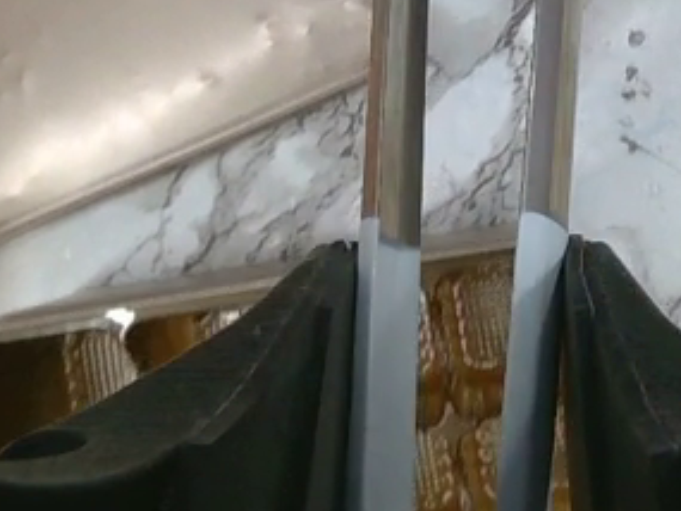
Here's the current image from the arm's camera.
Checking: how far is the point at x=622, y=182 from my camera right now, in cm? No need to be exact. About 30 centimetres from the camera.
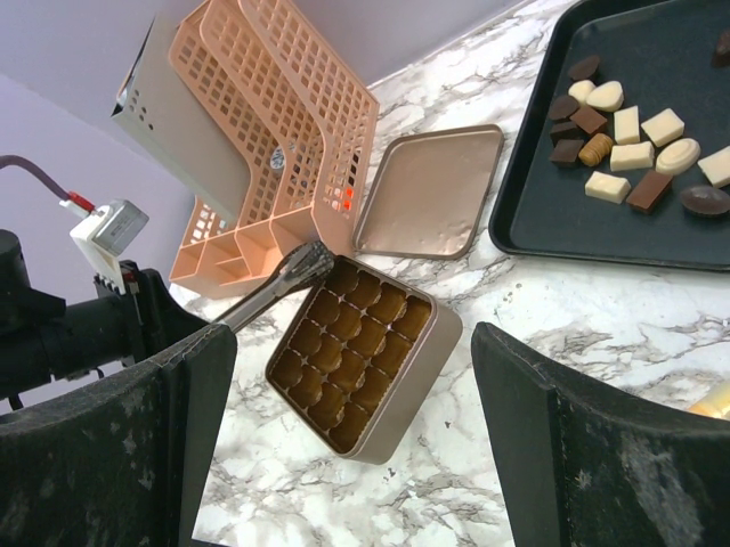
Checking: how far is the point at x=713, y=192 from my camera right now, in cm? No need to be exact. About 36 centimetres from the camera.
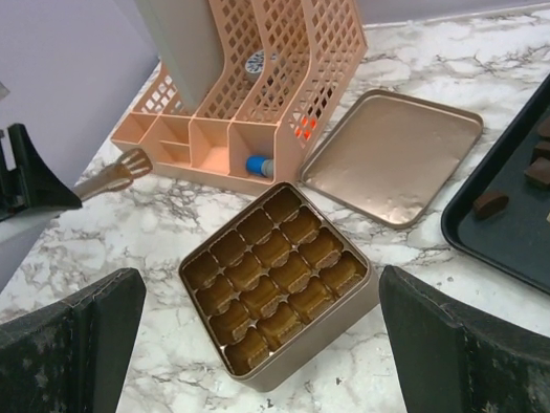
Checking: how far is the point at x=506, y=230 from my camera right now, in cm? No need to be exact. About 43 centimetres from the camera.
